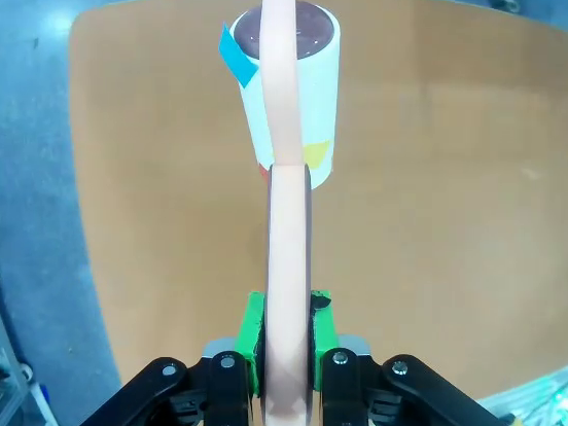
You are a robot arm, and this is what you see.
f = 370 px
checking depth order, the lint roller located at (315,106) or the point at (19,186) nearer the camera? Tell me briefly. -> The lint roller located at (315,106) is closest.
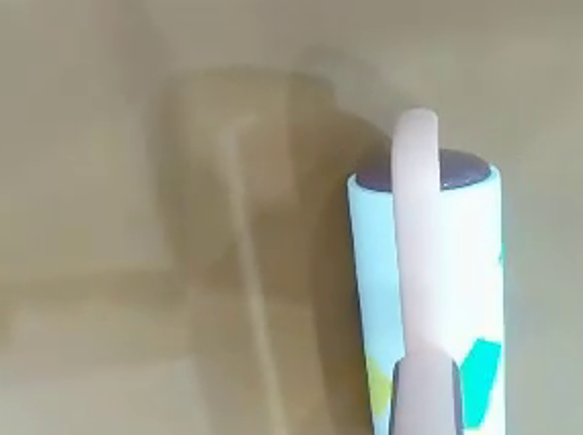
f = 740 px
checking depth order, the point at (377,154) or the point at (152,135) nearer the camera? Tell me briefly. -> The point at (152,135) is closest.
